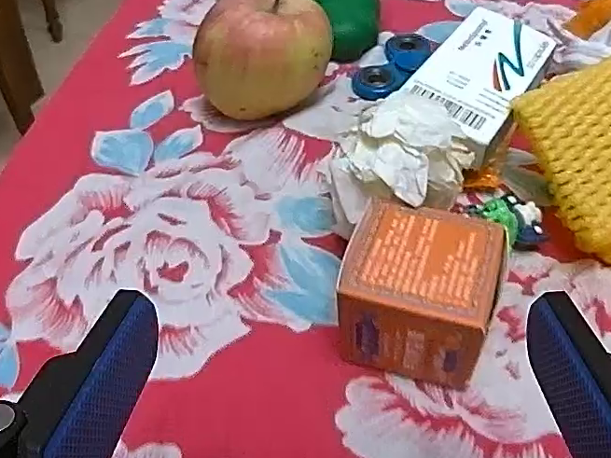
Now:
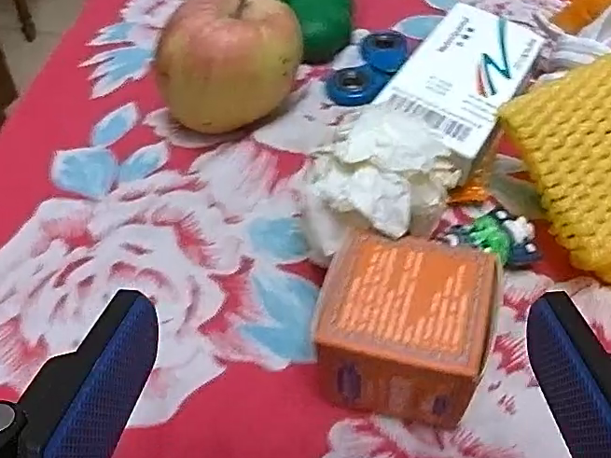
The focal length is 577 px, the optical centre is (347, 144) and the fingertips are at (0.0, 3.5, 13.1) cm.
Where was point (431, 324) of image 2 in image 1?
[444, 281]
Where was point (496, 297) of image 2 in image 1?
[504, 266]
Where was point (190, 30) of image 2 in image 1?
[230, 22]
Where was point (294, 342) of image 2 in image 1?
[316, 308]
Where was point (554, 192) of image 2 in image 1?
[560, 177]
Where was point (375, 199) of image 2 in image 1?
[397, 170]
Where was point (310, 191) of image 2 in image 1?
[337, 167]
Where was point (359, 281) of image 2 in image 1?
[380, 242]
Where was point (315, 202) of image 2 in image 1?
[342, 176]
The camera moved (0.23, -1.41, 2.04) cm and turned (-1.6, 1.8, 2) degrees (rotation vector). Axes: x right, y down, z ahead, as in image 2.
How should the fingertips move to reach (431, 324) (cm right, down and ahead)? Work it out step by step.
Same point in image 1: (444, 281)
Lens distortion: small
Without the rotation = (444, 281) rotated by (1.6, -1.8, -2) degrees = (429, 260)
Shift in y = 260 − 324 = -64 px
Pixels from centre = 260 − 144 = 116 px
Depth = (focal length × move down − pixels from centre × move ahead) ÷ shift = (577 × (-1.41) − 116 × 2.04) ÷ (-64) = (-813.57 − 236.64) ÷ (-64) = -1050.21 ÷ (-64) = 16.4 cm
Right of the camera ≈ 2.5 cm
Down from the camera ≈ 5.3 cm
From the fingertips = (right, down, depth) − fingertips = (2.5, 5.3, 16.4) − (0.0, 3.5, 13.1) = (2.5, 1.8, 3.3) cm
Between the fingers? no
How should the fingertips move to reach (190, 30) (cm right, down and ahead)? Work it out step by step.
Same point in image 1: (230, 22)
Lens distortion: small
Without the rotation = (230, 22) rotated by (1.6, -1.8, -2) degrees = (206, 9)
Shift in y = 9 − 30 = -21 px
Pixels from centre = 9 − 144 = -135 px
Depth = (focal length × move down − pixels from centre × move ahead) ÷ shift = (577 × (-1.41) − (-135) × 2.04) ÷ (-21) = (-813.57 − (-275.4)) ÷ (-21) = -538.17 ÷ (-21) = 25.6 cm
Right of the camera ≈ -7.3 cm
Down from the camera ≈ -5.3 cm
From the fingertips = (right, down, depth) − fingertips = (-7.3, -5.3, 25.6) − (0.0, 3.5, 13.1) = (-7.3, -8.8, 12.5) cm
Between the fingers? no
